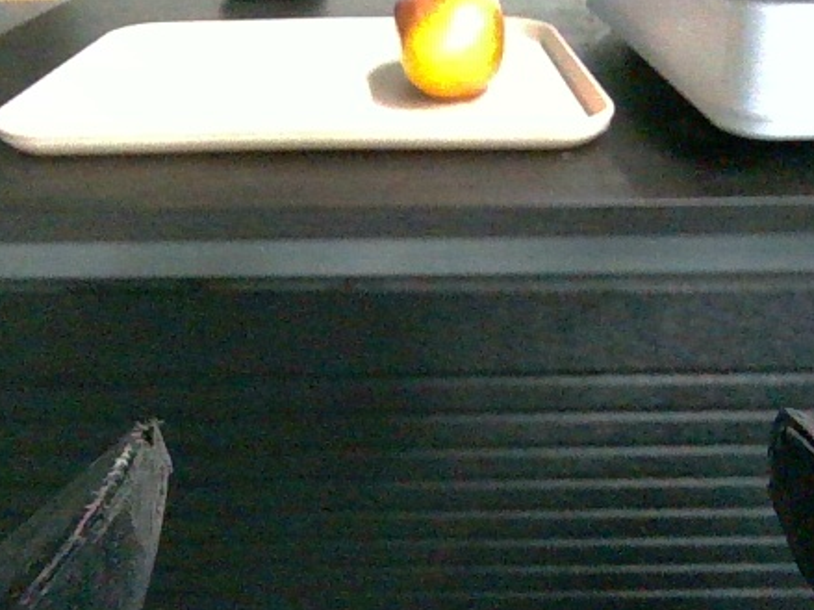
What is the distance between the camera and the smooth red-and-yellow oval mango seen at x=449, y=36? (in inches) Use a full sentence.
The camera is separated from the smooth red-and-yellow oval mango seen at x=449, y=36 by 15.3 inches.
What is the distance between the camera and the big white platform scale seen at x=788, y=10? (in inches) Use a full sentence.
The camera is separated from the big white platform scale seen at x=788, y=10 by 11.5 inches.
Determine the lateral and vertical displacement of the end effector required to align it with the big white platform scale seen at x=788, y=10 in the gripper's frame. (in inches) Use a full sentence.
To center the big white platform scale seen at x=788, y=10 on the tool axis, the gripper moves 5.8 inches to the right and 0.4 inches up.
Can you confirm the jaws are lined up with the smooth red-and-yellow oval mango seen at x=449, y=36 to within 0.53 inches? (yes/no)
No
